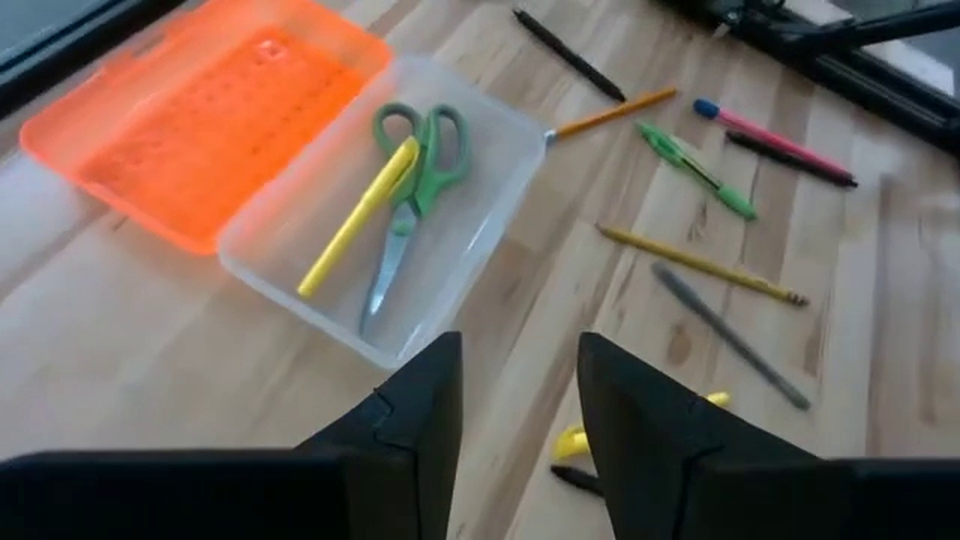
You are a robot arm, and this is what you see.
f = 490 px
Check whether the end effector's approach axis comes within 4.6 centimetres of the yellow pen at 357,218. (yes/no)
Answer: no
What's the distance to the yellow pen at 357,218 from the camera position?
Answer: 32.1 centimetres
